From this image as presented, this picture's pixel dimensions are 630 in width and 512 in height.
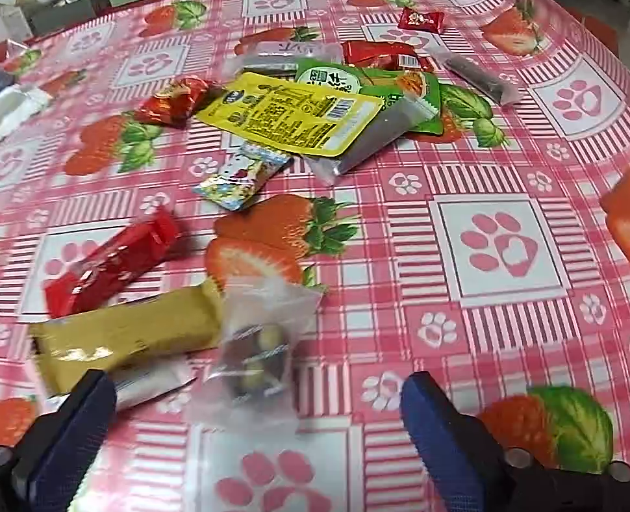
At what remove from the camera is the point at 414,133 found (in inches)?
10.32

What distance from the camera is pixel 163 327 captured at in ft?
0.559

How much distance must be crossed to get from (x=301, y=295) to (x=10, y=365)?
6.80 inches

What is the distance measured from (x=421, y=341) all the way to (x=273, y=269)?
8.3cm

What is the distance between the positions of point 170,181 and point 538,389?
245 mm

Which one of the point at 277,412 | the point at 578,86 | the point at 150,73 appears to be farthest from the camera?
the point at 150,73

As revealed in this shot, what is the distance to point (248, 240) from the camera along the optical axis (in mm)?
217

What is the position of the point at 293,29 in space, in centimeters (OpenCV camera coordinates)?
(-1.5, -23.1, 36.4)

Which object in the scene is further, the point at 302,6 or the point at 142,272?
the point at 302,6

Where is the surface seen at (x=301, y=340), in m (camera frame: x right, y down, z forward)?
(-0.006, 0.039, 0.184)

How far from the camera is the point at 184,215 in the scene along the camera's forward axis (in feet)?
0.753

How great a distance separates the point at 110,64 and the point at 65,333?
344mm

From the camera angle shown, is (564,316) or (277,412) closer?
(277,412)

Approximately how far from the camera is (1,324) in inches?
7.50

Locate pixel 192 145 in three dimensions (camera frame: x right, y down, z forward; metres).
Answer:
(-0.084, -0.078, 0.264)

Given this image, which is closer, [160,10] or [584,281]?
[584,281]

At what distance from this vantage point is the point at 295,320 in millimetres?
186

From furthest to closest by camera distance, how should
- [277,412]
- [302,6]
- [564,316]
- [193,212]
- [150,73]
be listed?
[302,6]
[150,73]
[193,212]
[564,316]
[277,412]

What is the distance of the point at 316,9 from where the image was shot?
15.37 inches

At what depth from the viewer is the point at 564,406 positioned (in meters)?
0.157

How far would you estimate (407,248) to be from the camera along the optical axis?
0.210 m

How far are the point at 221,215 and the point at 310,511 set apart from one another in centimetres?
16.5

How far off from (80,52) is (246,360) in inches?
18.35
